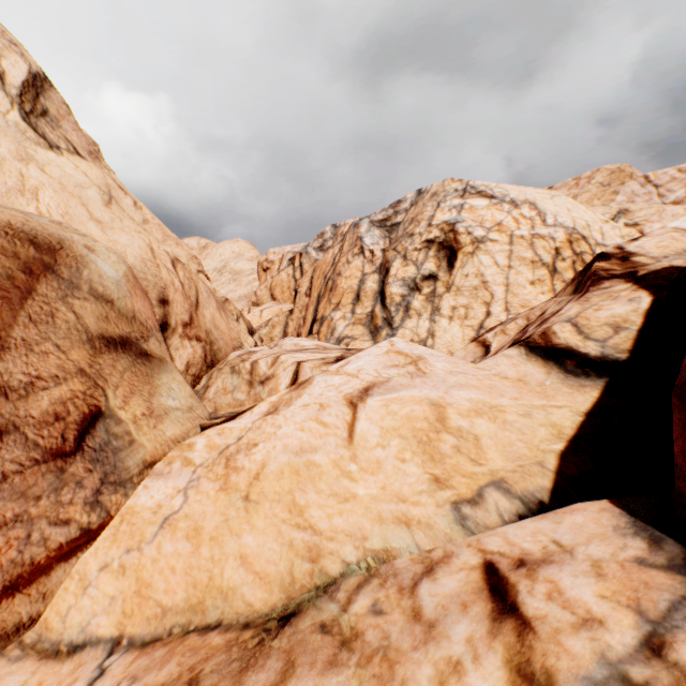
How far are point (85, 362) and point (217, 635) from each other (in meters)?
4.78

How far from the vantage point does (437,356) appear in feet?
23.9

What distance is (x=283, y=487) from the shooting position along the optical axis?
515cm

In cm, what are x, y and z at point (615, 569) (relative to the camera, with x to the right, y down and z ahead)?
(217, 180, 273)

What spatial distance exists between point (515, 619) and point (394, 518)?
2096mm

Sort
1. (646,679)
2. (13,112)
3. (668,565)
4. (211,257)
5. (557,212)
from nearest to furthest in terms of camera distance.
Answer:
(646,679)
(668,565)
(13,112)
(557,212)
(211,257)

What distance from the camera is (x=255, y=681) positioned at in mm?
3166

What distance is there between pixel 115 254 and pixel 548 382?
9107mm

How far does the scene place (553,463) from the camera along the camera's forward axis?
193 inches

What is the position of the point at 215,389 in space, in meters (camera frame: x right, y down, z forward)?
(-3.42, 1.26, 9.23)

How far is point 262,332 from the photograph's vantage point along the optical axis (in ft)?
96.7

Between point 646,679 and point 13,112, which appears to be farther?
point 13,112

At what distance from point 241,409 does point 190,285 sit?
5.72 m

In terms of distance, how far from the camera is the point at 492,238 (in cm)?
1678

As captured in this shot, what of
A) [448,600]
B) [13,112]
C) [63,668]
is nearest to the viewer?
[448,600]

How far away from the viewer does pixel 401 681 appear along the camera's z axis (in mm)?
2615

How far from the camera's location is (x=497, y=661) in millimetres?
2453

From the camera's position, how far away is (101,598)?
4.74 meters

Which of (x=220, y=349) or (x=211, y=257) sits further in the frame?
(x=211, y=257)

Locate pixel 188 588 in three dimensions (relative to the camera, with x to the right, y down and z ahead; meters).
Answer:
(-2.07, 3.29, 4.59)

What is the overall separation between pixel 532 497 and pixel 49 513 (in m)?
6.56

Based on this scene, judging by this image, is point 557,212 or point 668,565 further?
point 557,212

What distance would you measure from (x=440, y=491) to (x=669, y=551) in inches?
98.2
